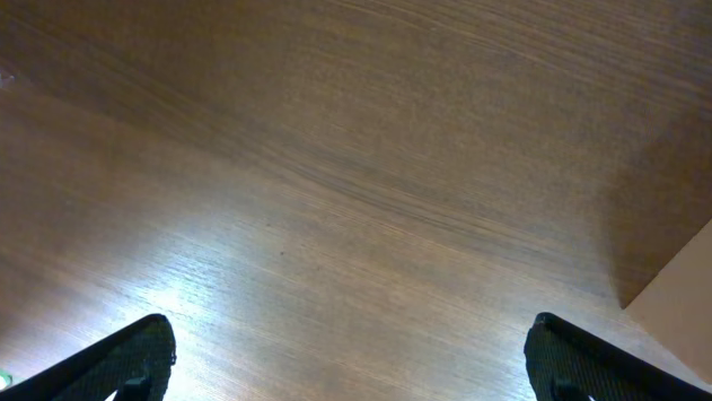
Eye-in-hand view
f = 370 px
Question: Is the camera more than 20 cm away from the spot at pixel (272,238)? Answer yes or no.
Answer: Yes.

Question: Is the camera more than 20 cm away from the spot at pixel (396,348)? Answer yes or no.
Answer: Yes.

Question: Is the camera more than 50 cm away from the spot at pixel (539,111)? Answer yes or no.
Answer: No.

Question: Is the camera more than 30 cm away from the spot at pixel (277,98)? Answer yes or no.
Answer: Yes.

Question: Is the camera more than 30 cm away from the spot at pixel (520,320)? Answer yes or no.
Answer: Yes.

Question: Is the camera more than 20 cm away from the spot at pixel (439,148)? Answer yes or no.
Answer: Yes.

